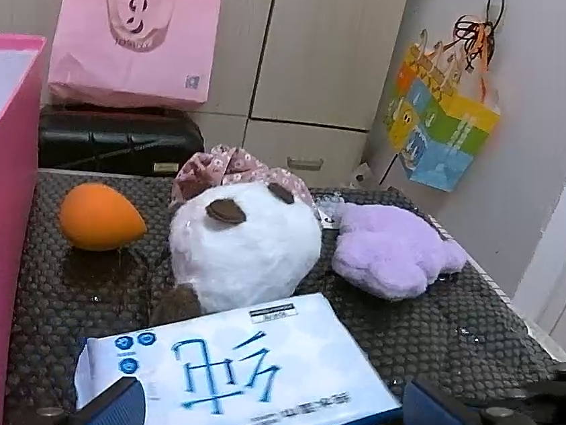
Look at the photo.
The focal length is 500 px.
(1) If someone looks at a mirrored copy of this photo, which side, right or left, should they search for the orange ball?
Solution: right
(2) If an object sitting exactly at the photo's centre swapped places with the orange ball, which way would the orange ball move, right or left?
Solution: right
